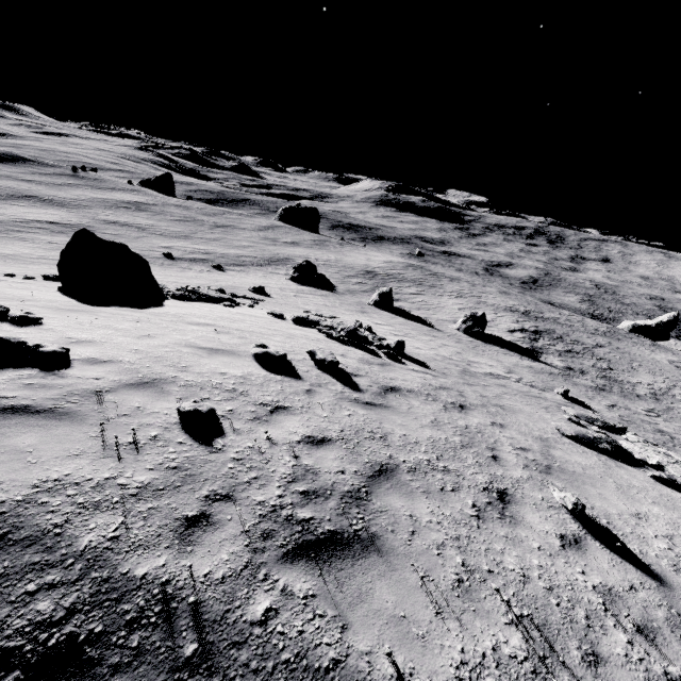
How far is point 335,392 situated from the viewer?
788 cm

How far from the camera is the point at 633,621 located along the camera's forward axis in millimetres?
3982

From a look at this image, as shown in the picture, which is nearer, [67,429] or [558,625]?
[558,625]

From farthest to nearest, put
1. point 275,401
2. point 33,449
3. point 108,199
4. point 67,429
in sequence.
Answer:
point 108,199, point 275,401, point 67,429, point 33,449

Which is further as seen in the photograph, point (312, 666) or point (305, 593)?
point (305, 593)

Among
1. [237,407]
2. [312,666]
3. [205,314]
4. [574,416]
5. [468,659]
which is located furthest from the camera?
[574,416]

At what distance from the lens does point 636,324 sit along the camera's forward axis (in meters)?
57.7

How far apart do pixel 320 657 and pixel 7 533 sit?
2.75 meters

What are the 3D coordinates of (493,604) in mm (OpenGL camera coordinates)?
(1623, -2810, -3619)

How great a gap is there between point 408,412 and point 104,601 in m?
6.37

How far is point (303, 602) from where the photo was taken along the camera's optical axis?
9.86 ft

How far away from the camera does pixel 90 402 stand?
15.5ft

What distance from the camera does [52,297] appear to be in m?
10.4

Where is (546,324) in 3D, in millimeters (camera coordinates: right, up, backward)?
(25208, 2019, -41688)

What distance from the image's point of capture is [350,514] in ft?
13.8

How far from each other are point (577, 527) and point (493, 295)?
2063 inches

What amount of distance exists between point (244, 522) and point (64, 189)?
315 ft

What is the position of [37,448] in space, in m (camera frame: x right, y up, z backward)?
(-3.26, -1.16, -3.67)

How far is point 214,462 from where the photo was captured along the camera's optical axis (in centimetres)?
430

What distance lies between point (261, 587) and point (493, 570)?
2.81m

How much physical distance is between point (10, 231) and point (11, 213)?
43.0 ft

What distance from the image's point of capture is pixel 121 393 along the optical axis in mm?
5199

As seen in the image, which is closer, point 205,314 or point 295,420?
point 295,420
